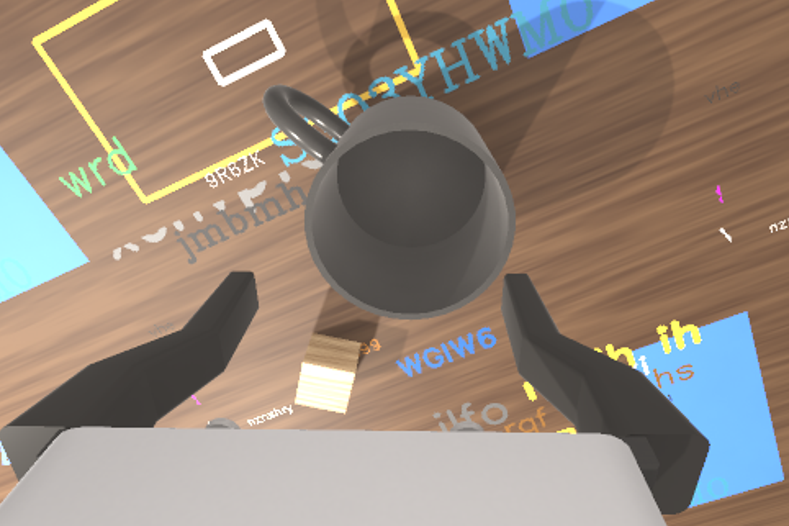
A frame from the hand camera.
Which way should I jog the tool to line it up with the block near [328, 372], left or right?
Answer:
Left.
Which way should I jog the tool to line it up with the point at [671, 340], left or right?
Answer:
Right.
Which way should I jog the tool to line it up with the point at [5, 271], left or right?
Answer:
Left.
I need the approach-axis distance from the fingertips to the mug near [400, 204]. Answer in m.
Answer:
About 0.148 metres.
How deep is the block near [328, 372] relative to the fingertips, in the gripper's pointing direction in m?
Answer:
About 0.118 metres.
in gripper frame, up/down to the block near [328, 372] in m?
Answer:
Down by 0.123 metres.
